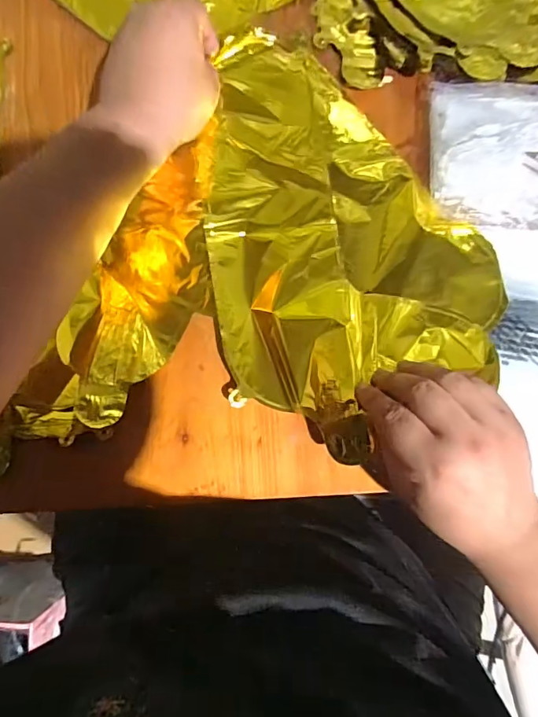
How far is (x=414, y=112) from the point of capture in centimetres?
43.4

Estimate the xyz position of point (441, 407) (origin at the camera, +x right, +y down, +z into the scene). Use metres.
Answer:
(0.118, 0.033, 0.298)

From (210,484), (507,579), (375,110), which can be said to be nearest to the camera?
(507,579)

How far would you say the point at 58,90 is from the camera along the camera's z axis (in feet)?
1.445

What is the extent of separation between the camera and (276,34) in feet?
1.432

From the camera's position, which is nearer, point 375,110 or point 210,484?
point 210,484

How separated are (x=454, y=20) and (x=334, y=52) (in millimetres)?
116

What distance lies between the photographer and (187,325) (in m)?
0.408

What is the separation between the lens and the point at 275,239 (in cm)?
41.4

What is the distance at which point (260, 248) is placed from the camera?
1.349 ft

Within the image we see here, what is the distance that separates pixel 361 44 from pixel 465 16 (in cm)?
9.9

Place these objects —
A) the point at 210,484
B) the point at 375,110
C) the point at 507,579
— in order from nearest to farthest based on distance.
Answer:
the point at 507,579
the point at 210,484
the point at 375,110

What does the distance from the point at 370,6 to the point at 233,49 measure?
0.484 ft

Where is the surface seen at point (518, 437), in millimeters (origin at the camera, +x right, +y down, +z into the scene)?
(172, 54, 301)

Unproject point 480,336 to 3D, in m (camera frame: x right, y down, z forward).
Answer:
(0.187, -0.019, 0.385)

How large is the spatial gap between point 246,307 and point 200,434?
4.85 inches

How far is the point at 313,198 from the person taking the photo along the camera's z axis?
1.371ft

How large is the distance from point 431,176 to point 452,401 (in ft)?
0.774

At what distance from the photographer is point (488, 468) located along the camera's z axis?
0.938 ft

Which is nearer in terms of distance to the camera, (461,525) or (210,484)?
(461,525)

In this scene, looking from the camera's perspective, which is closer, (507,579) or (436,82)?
(507,579)

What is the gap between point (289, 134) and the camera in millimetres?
427

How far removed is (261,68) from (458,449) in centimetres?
39.6
